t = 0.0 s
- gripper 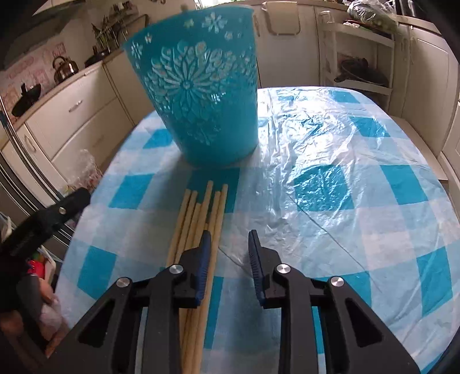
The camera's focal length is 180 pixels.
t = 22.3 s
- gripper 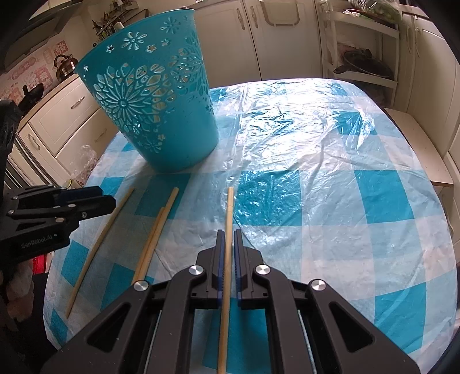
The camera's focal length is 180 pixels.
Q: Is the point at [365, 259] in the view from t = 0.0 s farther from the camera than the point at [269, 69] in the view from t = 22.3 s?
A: Nope.
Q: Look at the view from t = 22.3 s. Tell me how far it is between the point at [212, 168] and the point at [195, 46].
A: 12.7 cm.
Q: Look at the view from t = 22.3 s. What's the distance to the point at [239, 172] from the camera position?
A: 17.1 cm.
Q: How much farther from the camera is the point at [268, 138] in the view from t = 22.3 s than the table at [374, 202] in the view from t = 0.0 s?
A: 6.5 cm.
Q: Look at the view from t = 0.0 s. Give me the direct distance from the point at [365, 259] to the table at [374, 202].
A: 6.0 cm.
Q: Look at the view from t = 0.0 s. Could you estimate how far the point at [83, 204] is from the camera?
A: 11.6 cm.
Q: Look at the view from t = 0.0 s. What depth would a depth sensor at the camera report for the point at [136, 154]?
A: 25.4 cm.
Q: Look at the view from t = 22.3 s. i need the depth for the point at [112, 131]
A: 112.8 cm.
